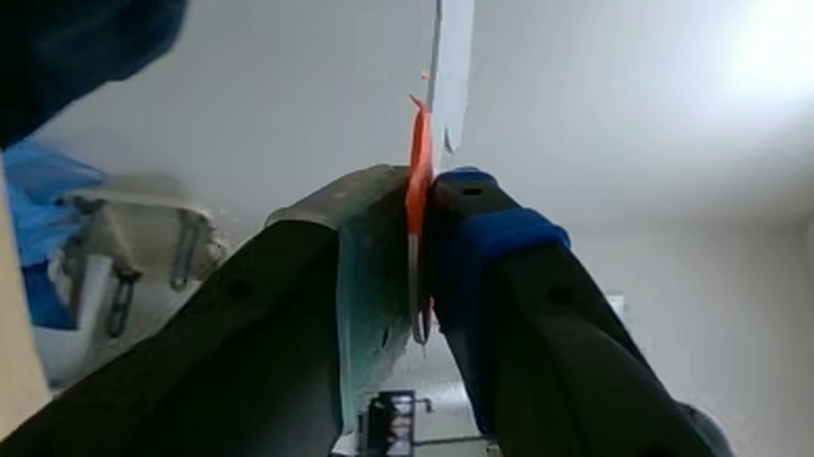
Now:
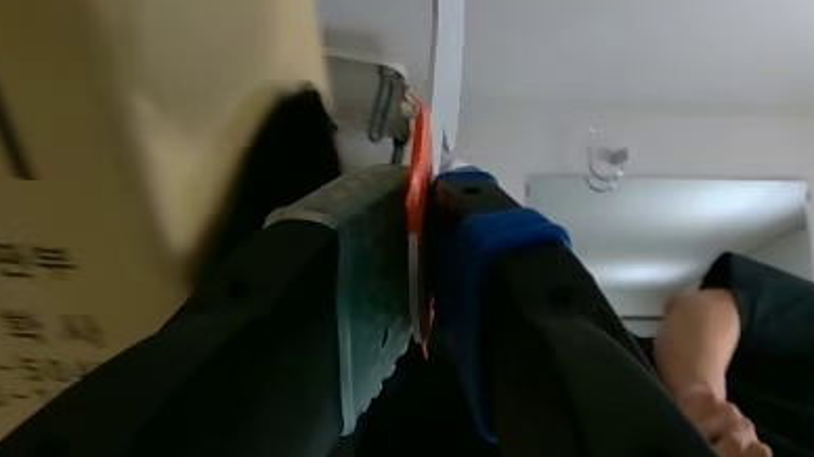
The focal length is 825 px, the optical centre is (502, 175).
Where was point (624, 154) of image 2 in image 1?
hidden
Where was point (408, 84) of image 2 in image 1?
[215, 225]
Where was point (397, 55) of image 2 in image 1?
[200, 198]
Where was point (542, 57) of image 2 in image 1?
hidden
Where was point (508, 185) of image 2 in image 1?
hidden
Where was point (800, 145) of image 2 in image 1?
[614, 259]
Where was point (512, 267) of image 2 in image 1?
on the gripper
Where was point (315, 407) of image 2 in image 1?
on the gripper
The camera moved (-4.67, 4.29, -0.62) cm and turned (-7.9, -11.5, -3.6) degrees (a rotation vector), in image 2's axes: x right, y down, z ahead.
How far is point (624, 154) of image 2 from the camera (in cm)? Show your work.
Same point in image 1: hidden, so can't triangulate
Depth by eye ≈ 257.3 cm
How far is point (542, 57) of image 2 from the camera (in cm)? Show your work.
Same point in image 1: hidden, so can't triangulate
Depth by eye ≈ 224.3 cm
